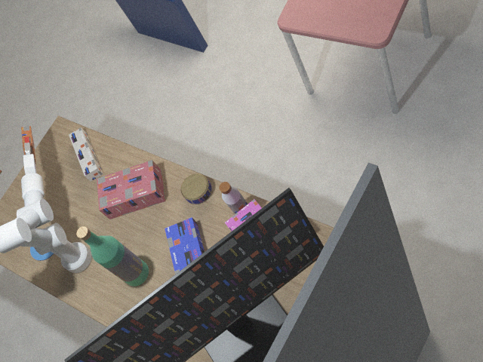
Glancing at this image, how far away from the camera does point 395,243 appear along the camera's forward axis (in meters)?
1.625

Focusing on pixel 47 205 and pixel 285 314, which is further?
pixel 47 205

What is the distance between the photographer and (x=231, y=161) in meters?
2.931

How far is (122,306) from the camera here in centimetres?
190.7

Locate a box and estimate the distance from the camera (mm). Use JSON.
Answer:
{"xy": [130, 190], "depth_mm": 1994}

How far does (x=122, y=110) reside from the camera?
3252 millimetres

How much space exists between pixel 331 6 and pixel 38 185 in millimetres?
1275

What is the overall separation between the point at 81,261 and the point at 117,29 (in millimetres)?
1835

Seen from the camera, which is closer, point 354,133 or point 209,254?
point 209,254

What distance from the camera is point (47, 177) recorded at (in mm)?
2203

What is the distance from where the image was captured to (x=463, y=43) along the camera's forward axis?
9.293 feet

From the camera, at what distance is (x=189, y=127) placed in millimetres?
3082

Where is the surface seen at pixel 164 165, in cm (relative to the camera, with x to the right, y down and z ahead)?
(-22.9, -4.6, 207.9)

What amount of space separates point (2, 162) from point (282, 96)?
1401 mm

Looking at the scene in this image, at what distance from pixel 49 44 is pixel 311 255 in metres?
2.463

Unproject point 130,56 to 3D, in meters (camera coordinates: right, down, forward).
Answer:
(-0.545, -0.611, 3.396)

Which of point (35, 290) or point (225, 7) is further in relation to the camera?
point (225, 7)

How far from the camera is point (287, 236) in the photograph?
4.947 ft
